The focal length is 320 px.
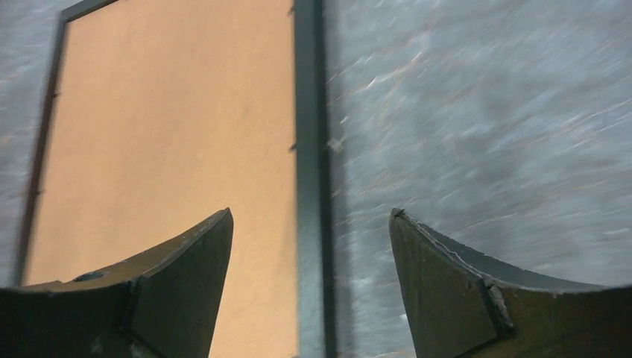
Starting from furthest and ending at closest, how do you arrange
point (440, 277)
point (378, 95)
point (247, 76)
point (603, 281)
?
point (247, 76), point (378, 95), point (603, 281), point (440, 277)

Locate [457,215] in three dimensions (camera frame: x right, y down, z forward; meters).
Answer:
(0.090, 0.022, 0.202)

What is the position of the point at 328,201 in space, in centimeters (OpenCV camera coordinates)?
(1.0, 1.6, 23.7)

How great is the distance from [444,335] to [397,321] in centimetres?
12.8

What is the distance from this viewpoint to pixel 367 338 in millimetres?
208

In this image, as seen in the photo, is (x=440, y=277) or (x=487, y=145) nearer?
(x=440, y=277)

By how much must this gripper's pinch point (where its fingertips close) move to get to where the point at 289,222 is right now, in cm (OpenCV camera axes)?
(-1.6, 1.3, 7.4)

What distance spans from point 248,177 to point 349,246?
0.091 meters

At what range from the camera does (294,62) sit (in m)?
0.249

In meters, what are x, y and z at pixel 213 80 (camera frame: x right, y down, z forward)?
(-0.088, -0.087, 0.280)

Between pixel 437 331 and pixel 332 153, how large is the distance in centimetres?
16.7

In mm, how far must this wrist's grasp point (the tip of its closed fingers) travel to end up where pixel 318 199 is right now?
68

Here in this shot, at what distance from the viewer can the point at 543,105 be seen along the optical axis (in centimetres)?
19.6

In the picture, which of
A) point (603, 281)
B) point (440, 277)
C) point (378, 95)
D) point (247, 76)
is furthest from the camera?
point (247, 76)

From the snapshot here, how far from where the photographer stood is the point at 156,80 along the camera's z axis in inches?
12.17

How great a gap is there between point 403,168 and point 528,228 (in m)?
0.081

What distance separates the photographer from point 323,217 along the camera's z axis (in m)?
0.217

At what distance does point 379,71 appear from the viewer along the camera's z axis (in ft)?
0.794

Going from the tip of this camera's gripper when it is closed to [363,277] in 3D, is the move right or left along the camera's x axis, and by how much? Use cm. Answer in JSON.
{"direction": "right", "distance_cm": 3.5}

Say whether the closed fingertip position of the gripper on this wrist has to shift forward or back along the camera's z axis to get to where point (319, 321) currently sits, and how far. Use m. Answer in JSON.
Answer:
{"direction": "forward", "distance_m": 0.049}

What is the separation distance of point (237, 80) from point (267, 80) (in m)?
0.031

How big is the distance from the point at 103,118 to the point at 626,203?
0.421 meters

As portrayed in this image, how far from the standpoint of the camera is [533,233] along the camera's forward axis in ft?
0.608

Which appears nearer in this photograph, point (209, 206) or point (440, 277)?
point (440, 277)

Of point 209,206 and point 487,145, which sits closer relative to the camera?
point 487,145

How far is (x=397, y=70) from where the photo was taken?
0.237 m

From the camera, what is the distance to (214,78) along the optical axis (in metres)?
0.281
